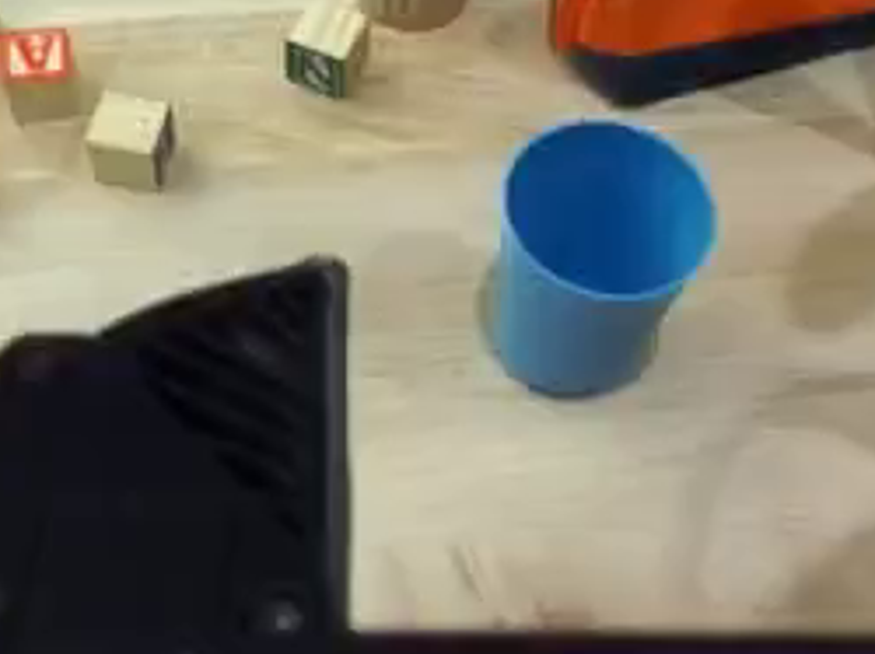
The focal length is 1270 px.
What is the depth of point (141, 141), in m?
0.548
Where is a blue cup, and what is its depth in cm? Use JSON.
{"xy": [600, 253], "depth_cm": 52.0}
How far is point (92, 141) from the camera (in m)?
0.550
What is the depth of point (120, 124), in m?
0.554
